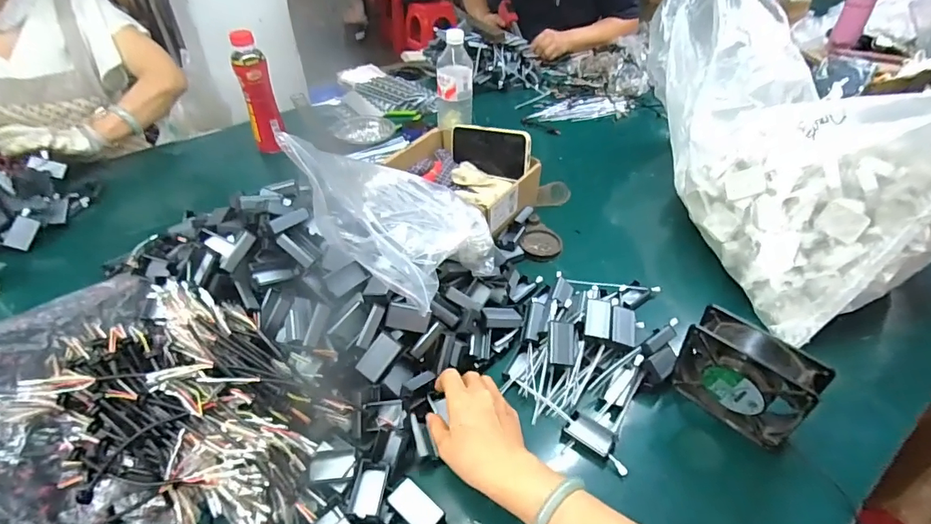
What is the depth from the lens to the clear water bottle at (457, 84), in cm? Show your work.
Edge pixels: (454, 28), (454, 126)
True span across the line of sight ≈ 19.3 cm
Apparent span = 126 − 28 = 98 px
Focal length ≈ 470 px
Distance from the camera = focal length × true span ÷ apparent span = 470 × 19.3 ÷ 98 = 92.6 cm
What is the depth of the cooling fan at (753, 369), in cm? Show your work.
Edge pixels: (687, 330), (816, 407)
True span across the line of sight ≈ 15.4 cm
Apparent span = √((816 − 687)² + (407 − 330)²) = 150 px
Distance from the camera = focal length × true span ÷ apparent span = 470 × 15.4 ÷ 150 = 48.3 cm
